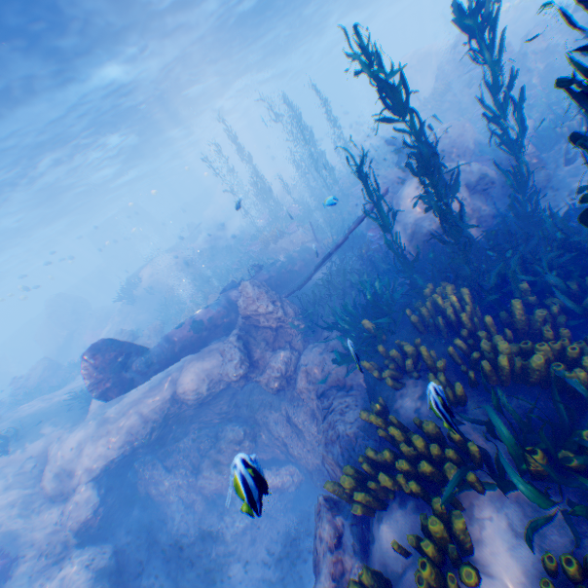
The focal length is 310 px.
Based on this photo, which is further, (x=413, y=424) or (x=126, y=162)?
(x=126, y=162)

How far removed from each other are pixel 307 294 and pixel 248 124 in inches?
2607

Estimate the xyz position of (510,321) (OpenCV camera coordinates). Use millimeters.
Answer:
(3680, 475, 5357)

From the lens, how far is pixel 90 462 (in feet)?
34.8

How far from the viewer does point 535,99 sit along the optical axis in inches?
533

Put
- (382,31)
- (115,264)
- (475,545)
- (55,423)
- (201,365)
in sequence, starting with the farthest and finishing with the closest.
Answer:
1. (382,31)
2. (115,264)
3. (55,423)
4. (201,365)
5. (475,545)

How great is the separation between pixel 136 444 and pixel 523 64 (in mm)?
22735

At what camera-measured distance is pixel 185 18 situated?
1601 centimetres

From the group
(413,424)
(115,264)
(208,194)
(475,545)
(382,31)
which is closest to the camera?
(475,545)

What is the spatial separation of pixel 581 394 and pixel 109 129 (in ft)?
93.6

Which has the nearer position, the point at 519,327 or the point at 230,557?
the point at 519,327

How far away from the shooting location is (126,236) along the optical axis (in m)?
49.2

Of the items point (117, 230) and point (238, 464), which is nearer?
point (238, 464)

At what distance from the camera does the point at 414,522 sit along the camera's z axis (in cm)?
395

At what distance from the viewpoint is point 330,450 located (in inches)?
243

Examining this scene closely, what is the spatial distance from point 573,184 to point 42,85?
817 inches

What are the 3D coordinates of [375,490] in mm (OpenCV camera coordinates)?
(1139, 2759, 4363)

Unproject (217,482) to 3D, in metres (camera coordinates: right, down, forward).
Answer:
(-2.86, 7.04, 11.50)

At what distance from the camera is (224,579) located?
11.3 meters

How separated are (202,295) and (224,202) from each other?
2838cm

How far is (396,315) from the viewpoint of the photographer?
784 cm

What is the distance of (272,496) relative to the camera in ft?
38.2

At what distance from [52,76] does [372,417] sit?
60.7ft
